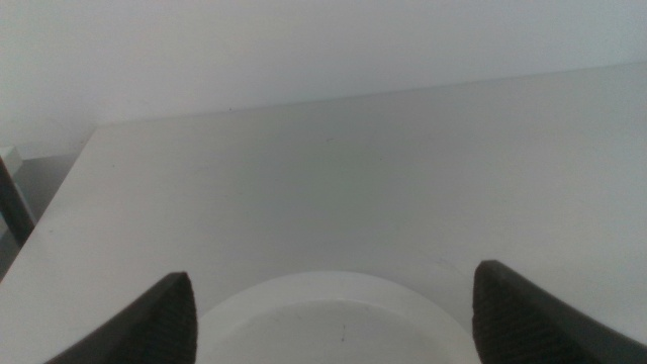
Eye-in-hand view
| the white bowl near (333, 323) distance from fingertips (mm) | 197 |
